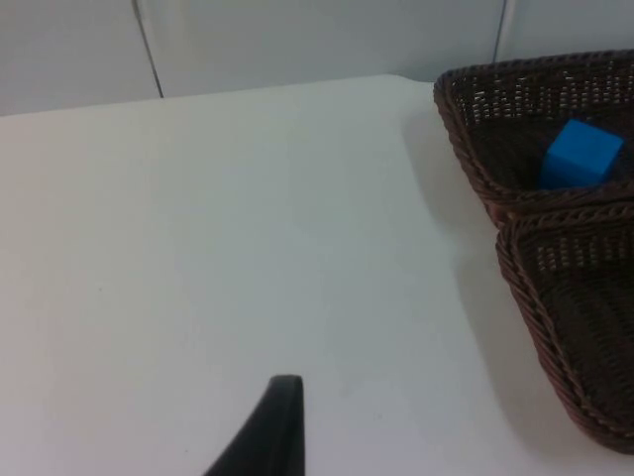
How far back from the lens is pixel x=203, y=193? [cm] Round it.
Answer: 60 centimetres.
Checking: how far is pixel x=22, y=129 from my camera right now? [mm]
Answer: 678 millimetres.
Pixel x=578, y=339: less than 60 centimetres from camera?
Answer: Yes.
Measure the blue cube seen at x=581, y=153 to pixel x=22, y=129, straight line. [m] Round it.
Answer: 0.58 metres.
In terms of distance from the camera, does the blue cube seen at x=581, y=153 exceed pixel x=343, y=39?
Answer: No.
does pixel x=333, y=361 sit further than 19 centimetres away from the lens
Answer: Yes.
